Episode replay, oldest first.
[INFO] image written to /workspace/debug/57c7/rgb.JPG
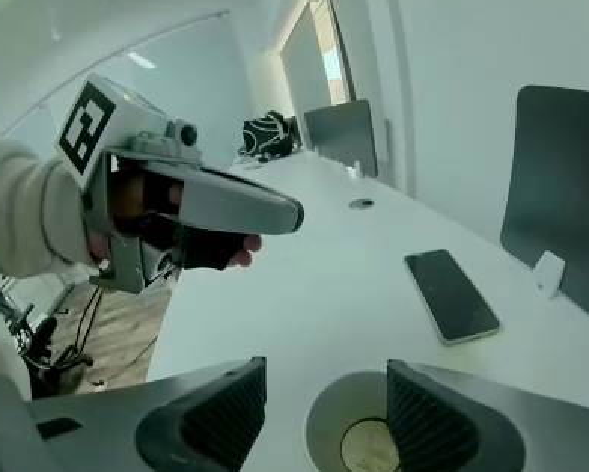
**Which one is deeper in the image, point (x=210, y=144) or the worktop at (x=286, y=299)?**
Point (x=210, y=144)

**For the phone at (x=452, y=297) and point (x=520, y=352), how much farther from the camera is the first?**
9.0 centimeters

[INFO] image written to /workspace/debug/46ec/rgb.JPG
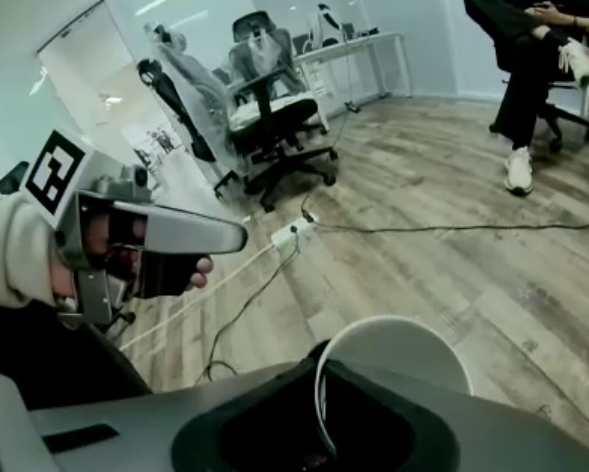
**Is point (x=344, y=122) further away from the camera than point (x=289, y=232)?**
Yes

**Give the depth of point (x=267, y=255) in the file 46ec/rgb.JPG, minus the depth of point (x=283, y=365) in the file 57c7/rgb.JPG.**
74.6 centimeters

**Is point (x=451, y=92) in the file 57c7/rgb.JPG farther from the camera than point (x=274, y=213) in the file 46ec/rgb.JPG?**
No

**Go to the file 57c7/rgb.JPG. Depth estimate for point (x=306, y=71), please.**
159.7 centimeters

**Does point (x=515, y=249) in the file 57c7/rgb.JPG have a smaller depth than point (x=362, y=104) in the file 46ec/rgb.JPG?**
Yes

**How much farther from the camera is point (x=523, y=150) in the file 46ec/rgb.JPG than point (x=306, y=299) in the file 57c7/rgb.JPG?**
28.9 centimeters

